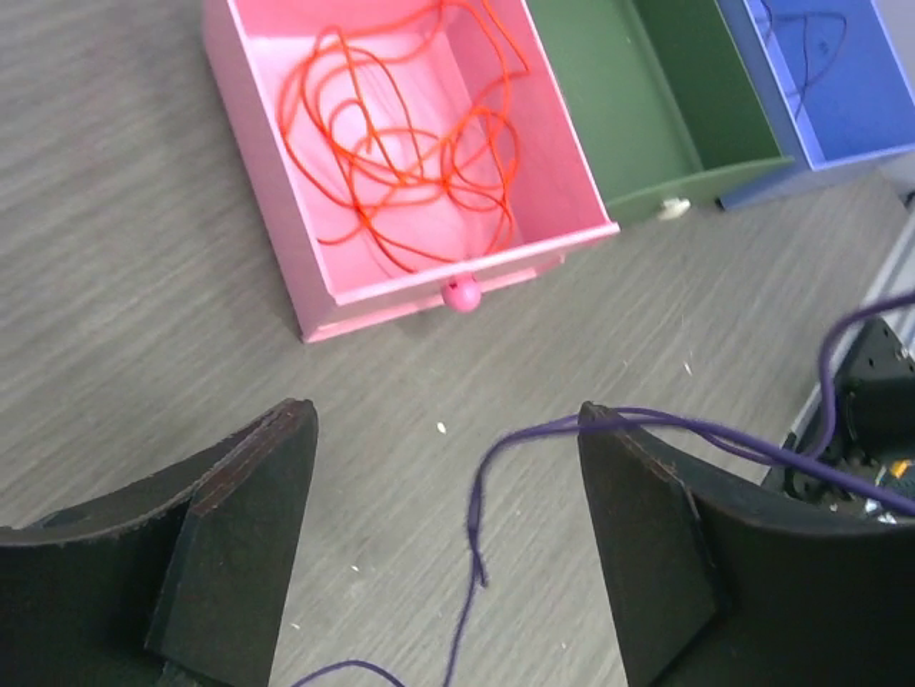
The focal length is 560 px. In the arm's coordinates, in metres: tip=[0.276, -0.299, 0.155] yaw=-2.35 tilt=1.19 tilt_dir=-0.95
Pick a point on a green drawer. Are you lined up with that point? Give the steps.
Green drawer: pixel (655, 86)
Where the gripper would land if it went straight down: (336, 457)
Error right in the picture ≈ 0.224 m
Error up in the picture ≈ 0.283 m
Picture right, in the arm's axes = (cos(yaw), sin(yaw)) = (cos(-2.35), sin(-2.35)) = (-0.703, -0.711)
Picture up, in the arm's axes = (-sin(yaw), cos(yaw)) = (0.711, -0.703)
Move = error right · picture right + error up · picture up = 0.224 · (-0.703, -0.711) + 0.283 · (0.711, -0.703) = (0.044, -0.358) m
Goal = tip + move = (0.276, -0.299) + (0.044, -0.358) = (0.320, -0.657) m
Distance to move = √(0.044² + (-0.358)²) = 0.361 m
Lined up (within 0.02 m)? 0.361 ≥ 0.02, so no
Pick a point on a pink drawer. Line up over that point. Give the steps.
Pink drawer: pixel (561, 213)
Where the gripper would land if it went straight down: (336, 457)
Error right in the picture ≈ 0.103 m
Error up in the picture ≈ 0.127 m
Picture right, in the arm's axes = (cos(yaw), sin(yaw)) = (cos(-2.35), sin(-2.35)) = (-0.703, -0.711)
Picture up, in the arm's axes = (-sin(yaw), cos(yaw)) = (0.711, -0.703)
Move = error right · picture right + error up · picture up = 0.103 · (-0.703, -0.711) + 0.127 · (0.711, -0.703) = (0.018, -0.163) m
Goal = tip + move = (0.276, -0.299) + (0.018, -0.163) = (0.294, -0.462) m
Distance to move = √(0.018² + (-0.163)²) = 0.164 m
Lined up before the move (within 0.02 m)? 0.164 ≥ 0.02, so no
